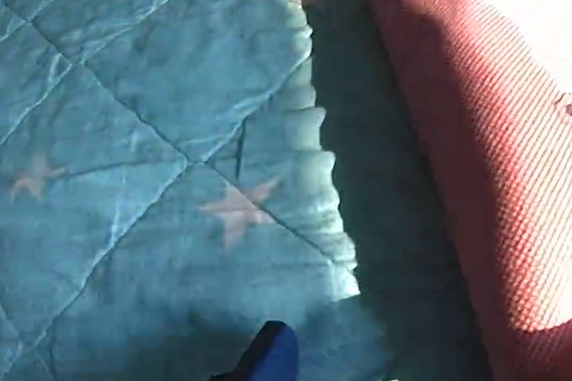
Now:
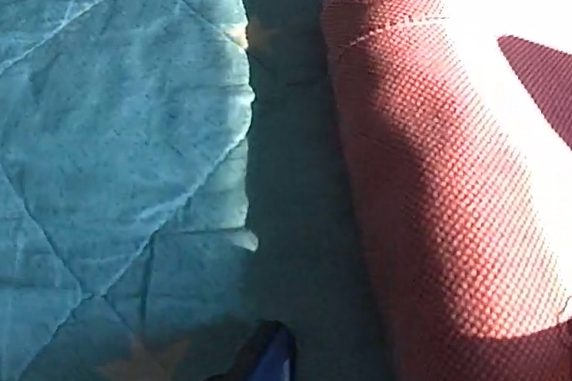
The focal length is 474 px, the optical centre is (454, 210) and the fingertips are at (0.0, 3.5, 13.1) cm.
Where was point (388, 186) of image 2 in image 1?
[420, 53]
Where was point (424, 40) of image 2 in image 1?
out of view
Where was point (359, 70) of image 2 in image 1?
out of view
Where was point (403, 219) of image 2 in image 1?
[436, 74]
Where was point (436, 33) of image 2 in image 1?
out of view
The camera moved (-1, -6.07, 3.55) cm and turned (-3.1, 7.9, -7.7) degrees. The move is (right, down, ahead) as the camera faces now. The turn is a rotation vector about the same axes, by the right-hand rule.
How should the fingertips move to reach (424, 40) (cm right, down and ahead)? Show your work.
In image 1: out of view, so can't triangulate
Estimated depth ≈ 12.8 cm
Right of the camera ≈ -0.9 cm
Down from the camera ≈ -4.8 cm
Offset = (right, down, depth) - fingertips = (-0.9, -4.8, 12.8) - (0.0, 3.5, 13.1) = (-0.9, -8.3, -0.3) cm
Would the fingertips close on that exact spot? no
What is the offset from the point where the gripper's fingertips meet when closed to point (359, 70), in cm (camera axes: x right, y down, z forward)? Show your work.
In image 1: out of view, so can't triangulate
Estimated depth ≈ 12.8 cm
Right of the camera ≈ -2.7 cm
Down from the camera ≈ -4.0 cm
Offset = (right, down, depth) - fingertips = (-2.7, -4.0, 12.8) - (0.0, 3.5, 13.1) = (-2.7, -7.5, -0.3) cm
Would the fingertips close on that exact spot? no
